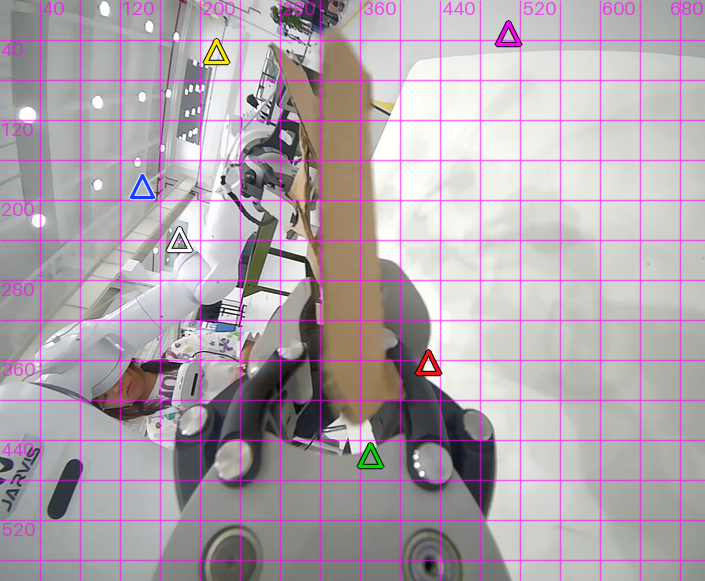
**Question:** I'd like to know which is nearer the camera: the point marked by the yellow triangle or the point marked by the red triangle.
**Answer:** From the camera's viewpoint, the closer of the point marked by the yellow triangle and the point marked by the red triangle is the point marked by the red triangle.

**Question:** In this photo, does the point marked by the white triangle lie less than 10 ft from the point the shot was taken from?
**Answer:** no

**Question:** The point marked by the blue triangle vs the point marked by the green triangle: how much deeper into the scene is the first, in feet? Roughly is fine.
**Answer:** Seen from the camera, the point marked by the blue triangle lies further off than the point marked by the green triangle by about 19 ft.

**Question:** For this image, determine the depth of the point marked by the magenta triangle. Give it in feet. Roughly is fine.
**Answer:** The camera sees the point marked by the magenta triangle at a depth of 4 ft.

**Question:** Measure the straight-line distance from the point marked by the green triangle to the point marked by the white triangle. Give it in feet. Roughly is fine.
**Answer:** The straight-line distance between the point marked by the green triangle and the point marked by the white triangle is 23 ft.

